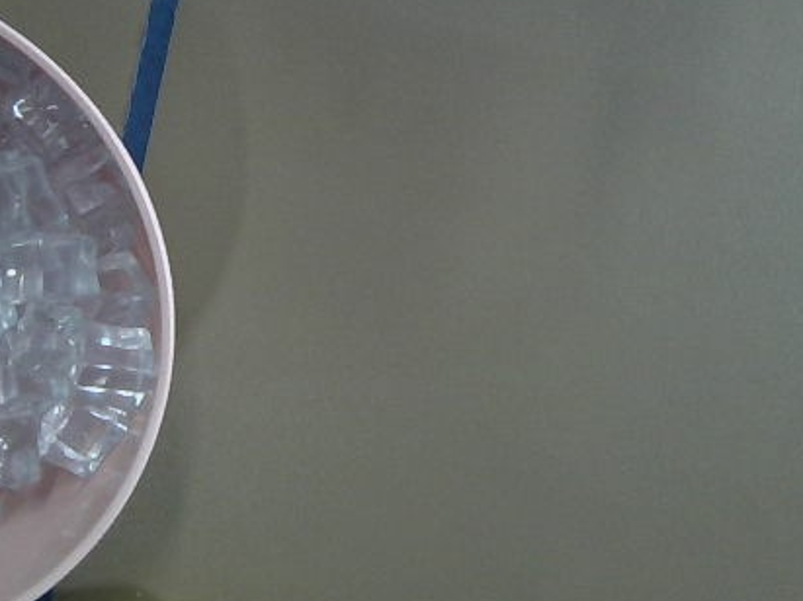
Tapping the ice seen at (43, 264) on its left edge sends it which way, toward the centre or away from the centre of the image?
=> toward the centre
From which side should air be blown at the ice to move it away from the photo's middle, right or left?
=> right
